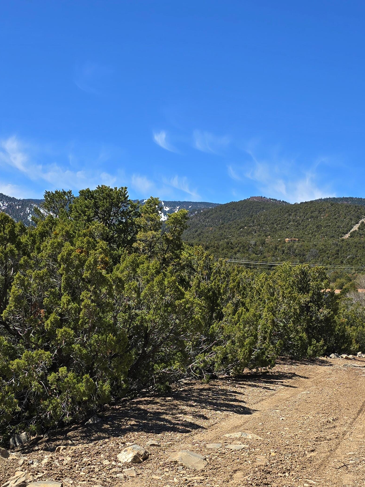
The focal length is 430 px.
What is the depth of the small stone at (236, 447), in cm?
608.2
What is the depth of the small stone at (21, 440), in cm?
613.3
